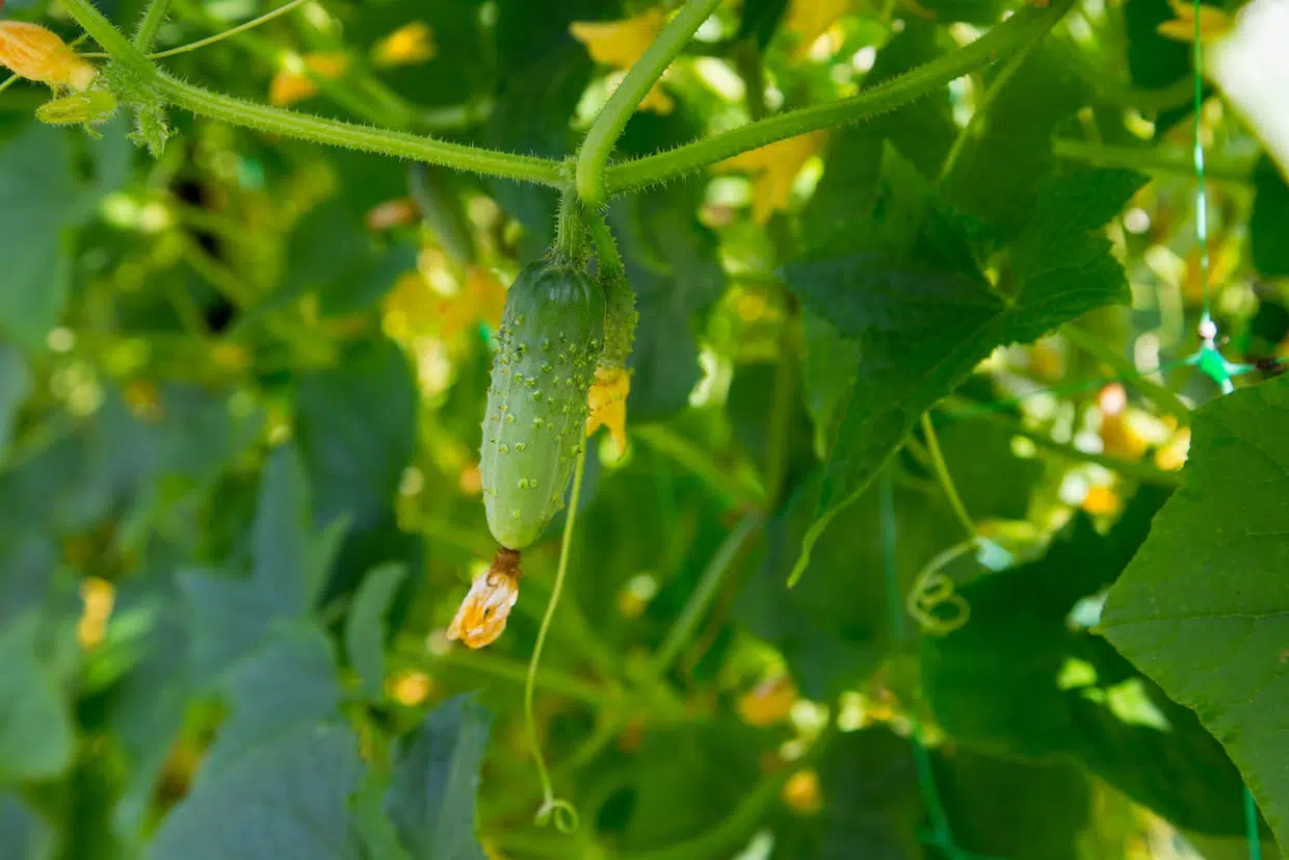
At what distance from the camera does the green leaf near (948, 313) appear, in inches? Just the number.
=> 17.0
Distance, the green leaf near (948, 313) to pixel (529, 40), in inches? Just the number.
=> 7.4
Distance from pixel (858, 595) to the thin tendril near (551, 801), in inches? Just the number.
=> 6.6
